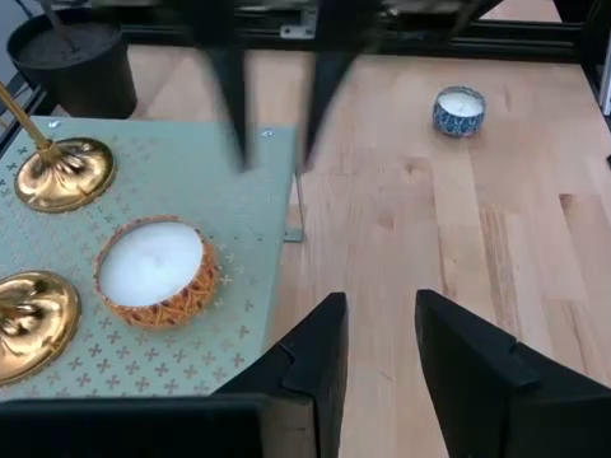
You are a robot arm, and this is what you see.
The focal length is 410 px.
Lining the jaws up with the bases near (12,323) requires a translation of 0.184 m to the left and 0.064 m down.
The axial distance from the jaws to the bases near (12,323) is 0.090 m.
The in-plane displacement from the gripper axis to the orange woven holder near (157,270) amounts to 0.106 m to the left and 0.037 m down.
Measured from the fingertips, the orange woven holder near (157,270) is 0.150 m away.
